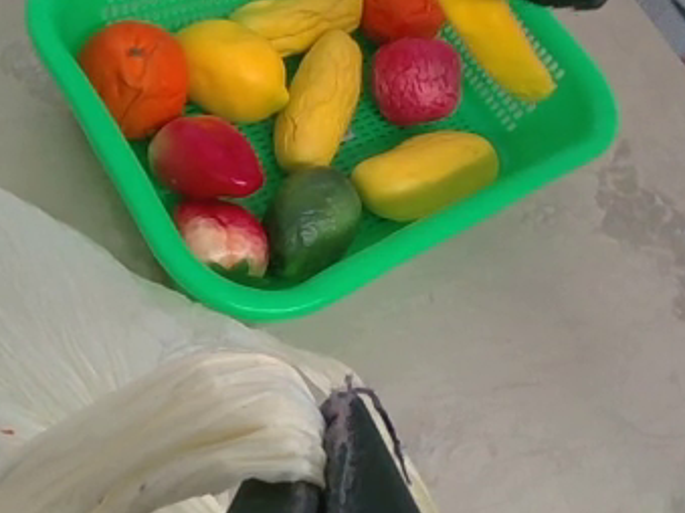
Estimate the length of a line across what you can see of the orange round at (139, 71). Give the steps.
Actual span ≈ 7.0 cm
Opposite edges: (110, 24), (169, 118)
Apparent span = √((169 − 110)² + (118 − 24)²) = 111 px
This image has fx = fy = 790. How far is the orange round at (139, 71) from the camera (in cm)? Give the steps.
Distance from the camera = focal length × actual span ÷ apparent span = 790 × 7.0 ÷ 111 = 49.8 cm
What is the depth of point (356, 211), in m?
0.493
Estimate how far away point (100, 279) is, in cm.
42.1
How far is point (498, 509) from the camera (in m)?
0.478
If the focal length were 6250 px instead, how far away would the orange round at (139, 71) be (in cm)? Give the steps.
Distance from the camera = focal length × actual span ÷ apparent span = 6250 × 7.0 ÷ 111 = 394.1 cm
